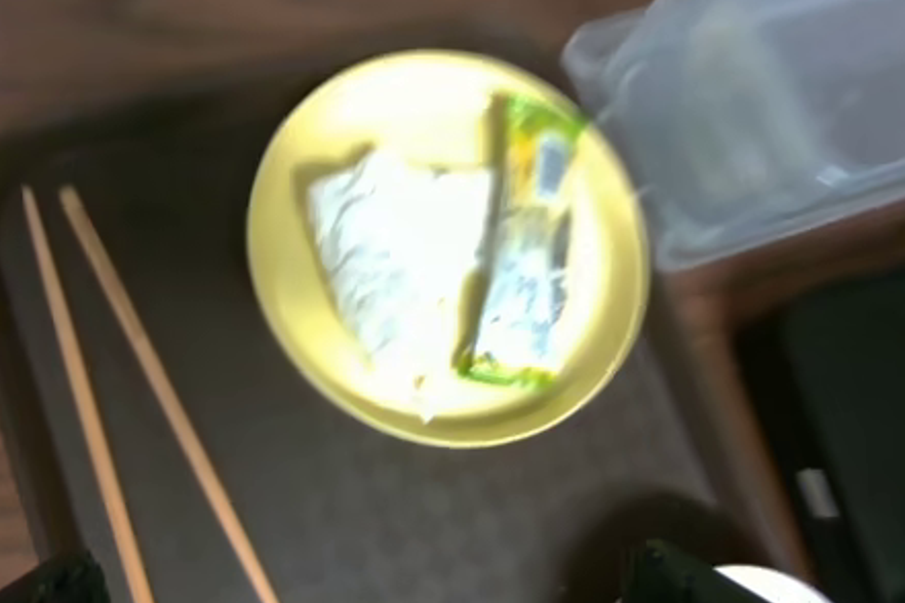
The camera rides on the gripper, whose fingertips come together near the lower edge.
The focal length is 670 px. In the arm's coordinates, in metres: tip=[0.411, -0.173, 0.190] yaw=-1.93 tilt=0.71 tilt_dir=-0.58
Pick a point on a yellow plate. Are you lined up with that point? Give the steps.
Yellow plate: at (308, 329)
Going straight down, the gripper lands at: (266, 533)
Error right in the picture ≈ 0.013 m
Error up in the picture ≈ 0.084 m
Picture right, in the arm's axes = (cos(yaw), sin(yaw)) = (cos(-1.93), sin(-1.93)) = (-0.352, -0.936)
Picture up, in the arm's axes = (-sin(yaw), cos(yaw)) = (0.936, -0.352)
Move = error right · picture right + error up · picture up = 0.013 · (-0.352, -0.936) + 0.084 · (0.936, -0.352) = (0.074, -0.042) m
New position = tip + move = (0.411, -0.173) + (0.074, -0.042) = (0.485, -0.215) m
Length of the move = √(0.074² + (-0.042)²) = 0.085 m
Lined up (within 0.02 m)? 0.085 ≥ 0.02, so no
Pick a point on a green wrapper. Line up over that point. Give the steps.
Green wrapper: at (528, 265)
Going straight down, the gripper lands at: (266, 533)
Error right in the picture ≈ 0.106 m
Error up in the picture ≈ 0.113 m
Picture right, in the arm's axes = (cos(yaw), sin(yaw)) = (cos(-1.93), sin(-1.93)) = (-0.352, -0.936)
Picture up, in the arm's axes = (-sin(yaw), cos(yaw)) = (0.936, -0.352)
Move = error right · picture right + error up · picture up = 0.106 · (-0.352, -0.936) + 0.113 · (0.936, -0.352) = (0.068, -0.139) m
New position = tip + move = (0.411, -0.173) + (0.068, -0.139) = (0.479, -0.312) m
Length of the move = √(0.068² + (-0.139)²) = 0.155 m
Lined up before moving (within 0.02 m)? 0.155 ≥ 0.02, so no
